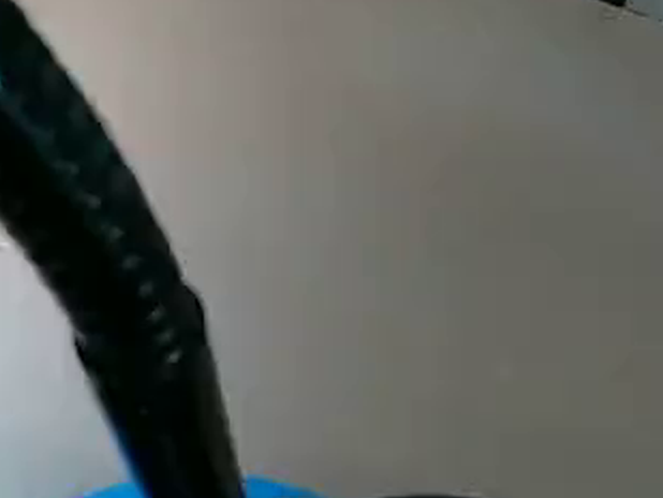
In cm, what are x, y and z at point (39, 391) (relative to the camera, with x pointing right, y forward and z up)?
(-7.9, 22.1, -3.9)

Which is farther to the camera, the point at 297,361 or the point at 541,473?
the point at 297,361

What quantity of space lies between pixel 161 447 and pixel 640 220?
0.195 metres

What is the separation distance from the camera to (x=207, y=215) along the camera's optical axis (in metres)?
0.253

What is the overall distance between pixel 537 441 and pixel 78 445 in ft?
0.380

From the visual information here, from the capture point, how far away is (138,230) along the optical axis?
61 millimetres

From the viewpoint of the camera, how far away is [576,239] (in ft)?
0.781

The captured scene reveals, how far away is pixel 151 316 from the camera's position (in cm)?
6.5

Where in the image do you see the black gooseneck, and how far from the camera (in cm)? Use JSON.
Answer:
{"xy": [65, 189], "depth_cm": 5.5}

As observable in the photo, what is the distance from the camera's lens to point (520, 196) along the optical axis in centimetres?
24.9

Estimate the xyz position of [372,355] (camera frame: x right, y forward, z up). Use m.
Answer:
(0.011, 0.221, -0.028)

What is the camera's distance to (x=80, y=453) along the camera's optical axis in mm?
210

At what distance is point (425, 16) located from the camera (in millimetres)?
298

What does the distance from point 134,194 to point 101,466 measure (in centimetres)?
16.5

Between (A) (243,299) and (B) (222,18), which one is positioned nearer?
(A) (243,299)

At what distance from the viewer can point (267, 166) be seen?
26.3 centimetres

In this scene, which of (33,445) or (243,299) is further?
(243,299)

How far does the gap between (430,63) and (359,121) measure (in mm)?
35
